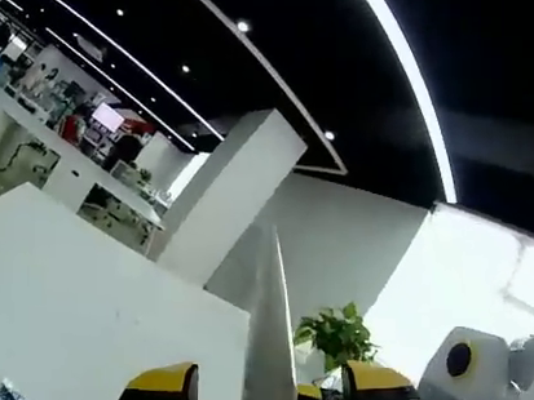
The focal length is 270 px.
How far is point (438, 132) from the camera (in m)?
1.63
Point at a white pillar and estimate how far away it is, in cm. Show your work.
Position in the image: (228, 191)
Edge pixels: (197, 172), (256, 216)
Apparent size = √((256 - 197)² + (216 - 172)²) = 74 px
Real size ≈ 87.9 cm
Depth = focal length · real size / apparent size = 270 · 87.9 / 74 = 320.7 cm
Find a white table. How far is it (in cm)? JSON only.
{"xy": [35, 302], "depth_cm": 34.8}
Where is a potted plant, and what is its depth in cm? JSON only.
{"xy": [338, 333], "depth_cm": 108.1}
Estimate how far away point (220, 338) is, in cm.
89.0
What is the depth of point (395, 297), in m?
2.44
